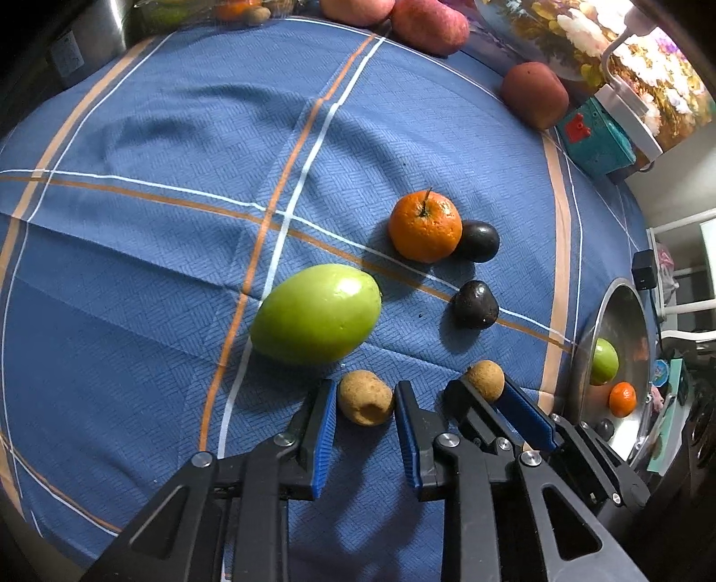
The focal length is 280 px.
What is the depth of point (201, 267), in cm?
11.3
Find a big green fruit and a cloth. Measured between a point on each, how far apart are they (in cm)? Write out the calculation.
Big green fruit: pixel (324, 310), depth ≈ 9.6 cm
Cloth: pixel (215, 164), depth ≈ 11.7 cm
Offset across the image ≈ 10.4 cm
Depth offset = 11.7 - 9.6 = 2.1 cm
Total distance = √(offset across the image² + depth offset²) = √(10.4² + 2.1²) = 10.6 cm
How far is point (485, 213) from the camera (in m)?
0.16
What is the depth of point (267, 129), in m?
0.13
